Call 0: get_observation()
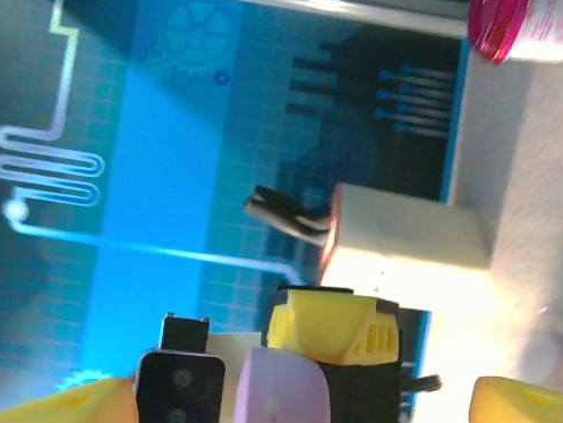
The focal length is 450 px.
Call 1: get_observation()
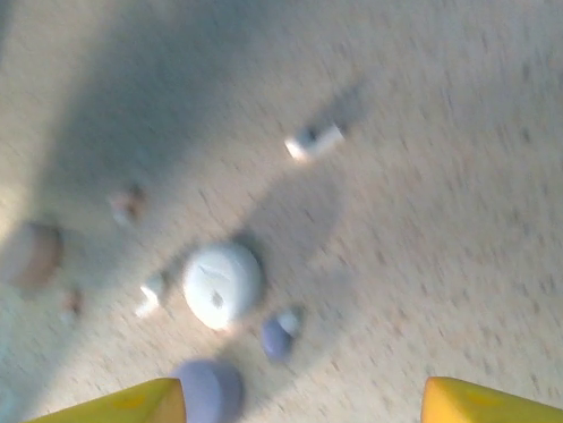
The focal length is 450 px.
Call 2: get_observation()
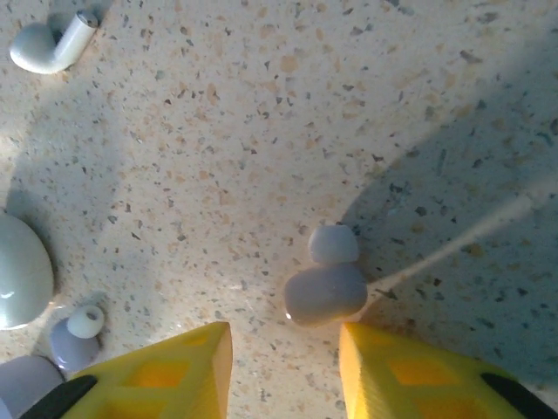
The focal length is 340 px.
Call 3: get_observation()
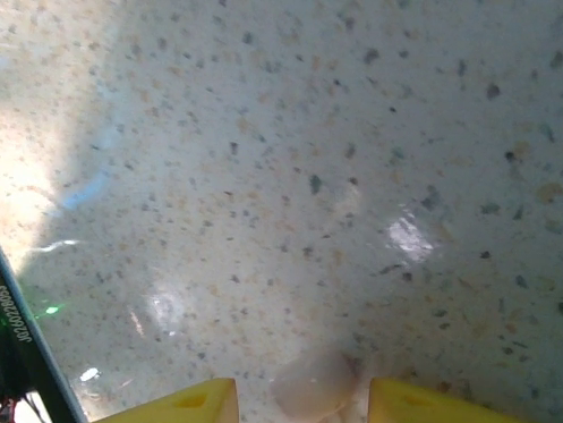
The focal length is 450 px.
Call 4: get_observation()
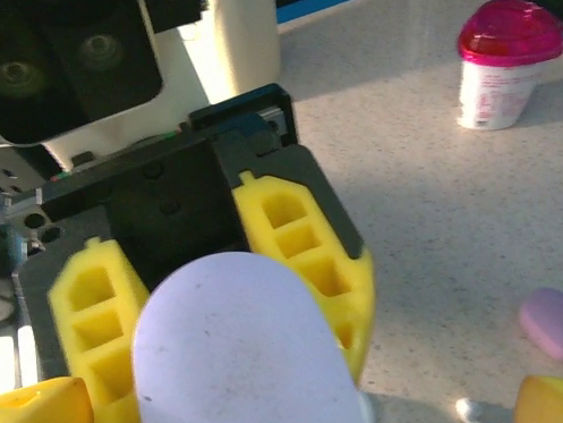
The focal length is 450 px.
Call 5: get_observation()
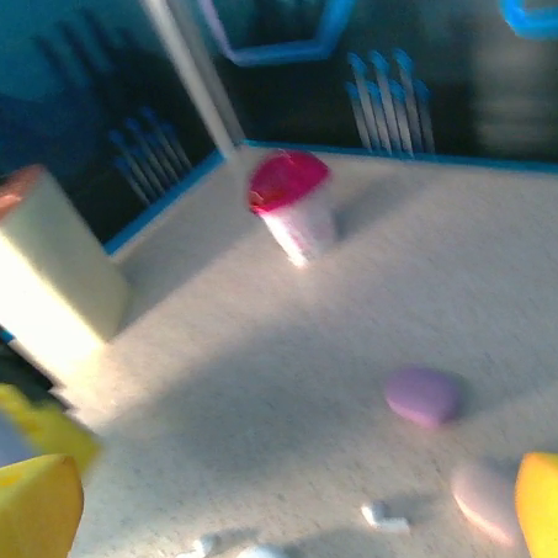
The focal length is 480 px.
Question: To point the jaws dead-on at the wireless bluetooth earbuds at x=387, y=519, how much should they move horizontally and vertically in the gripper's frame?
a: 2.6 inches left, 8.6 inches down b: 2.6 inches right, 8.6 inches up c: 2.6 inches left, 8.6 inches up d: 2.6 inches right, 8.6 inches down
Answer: d

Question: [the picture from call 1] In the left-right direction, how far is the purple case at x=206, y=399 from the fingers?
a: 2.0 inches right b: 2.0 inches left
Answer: b

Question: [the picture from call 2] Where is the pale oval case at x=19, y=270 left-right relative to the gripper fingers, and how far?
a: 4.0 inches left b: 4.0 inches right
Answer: a

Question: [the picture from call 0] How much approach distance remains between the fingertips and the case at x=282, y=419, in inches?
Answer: 0.6 inches

